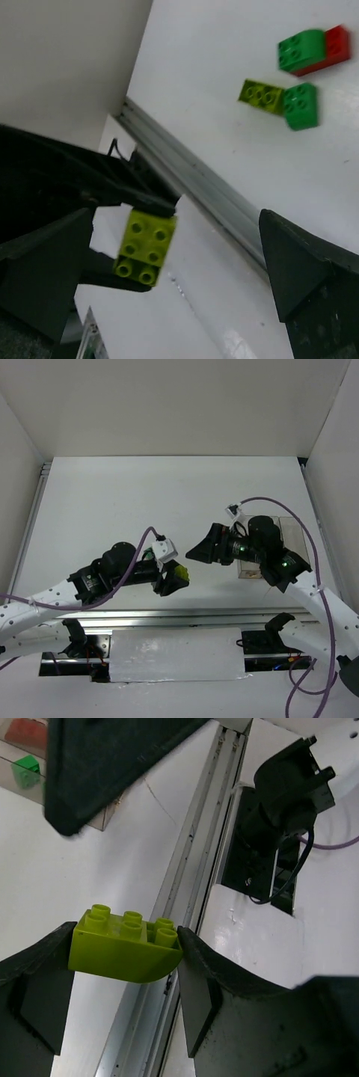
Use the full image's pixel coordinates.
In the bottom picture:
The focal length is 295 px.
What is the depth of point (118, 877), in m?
0.39
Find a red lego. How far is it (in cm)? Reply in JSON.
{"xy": [26, 729], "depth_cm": 43.2}
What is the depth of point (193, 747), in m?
0.52
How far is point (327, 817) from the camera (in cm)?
51.4
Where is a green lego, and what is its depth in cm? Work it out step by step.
Location: (26, 772)
Opposite edges: (21, 758), (34, 785)
Apparent span = √((34 - 21)² + (785 - 758)²) = 30 px
True span ≈ 4.0 cm
Distance from the camera = focal length · true span / apparent span = 295 · 4.0 / 30 = 39.3 cm
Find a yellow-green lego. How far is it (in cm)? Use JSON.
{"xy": [120, 959], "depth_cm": 12.6}
